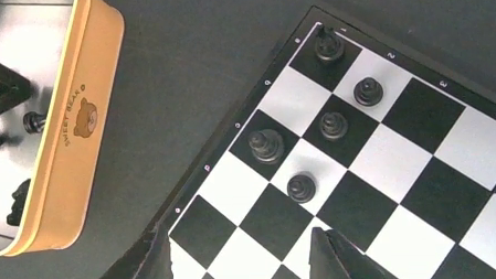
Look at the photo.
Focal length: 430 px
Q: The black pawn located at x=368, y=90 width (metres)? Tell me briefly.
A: Around 0.015 m across.
